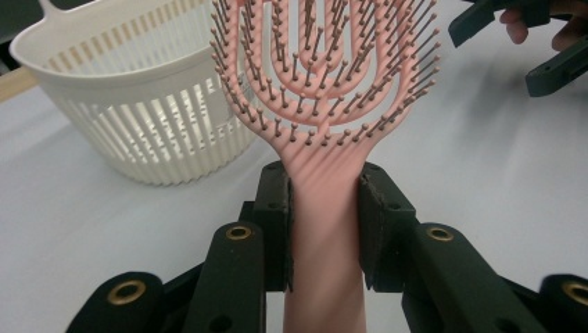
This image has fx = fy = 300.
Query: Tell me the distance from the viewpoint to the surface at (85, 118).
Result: ~17.9 cm
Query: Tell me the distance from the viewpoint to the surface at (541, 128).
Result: ~27.5 cm
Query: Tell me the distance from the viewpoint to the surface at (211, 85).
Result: ~18.3 cm
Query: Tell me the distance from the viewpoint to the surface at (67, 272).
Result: ~18.9 cm
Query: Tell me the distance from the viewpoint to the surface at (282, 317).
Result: ~17.3 cm
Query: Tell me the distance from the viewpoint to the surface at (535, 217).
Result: ~21.6 cm
